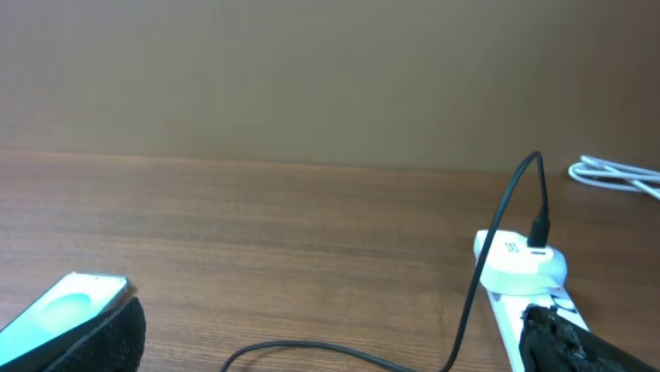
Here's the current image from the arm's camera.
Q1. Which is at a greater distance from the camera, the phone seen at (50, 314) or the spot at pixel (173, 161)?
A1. Farther: the spot at pixel (173, 161)

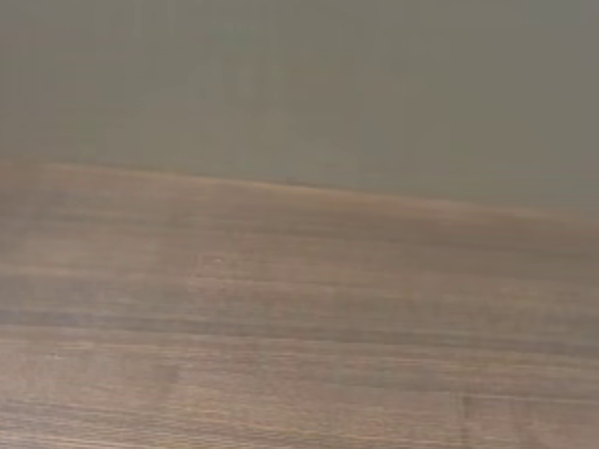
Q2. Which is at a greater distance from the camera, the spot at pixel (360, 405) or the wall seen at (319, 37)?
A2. Farther: the wall seen at (319, 37)

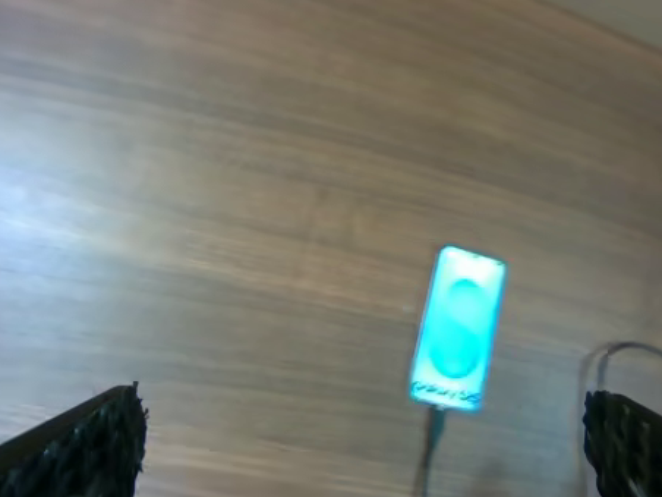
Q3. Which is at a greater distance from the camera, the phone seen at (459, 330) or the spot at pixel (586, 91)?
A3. Farther: the spot at pixel (586, 91)

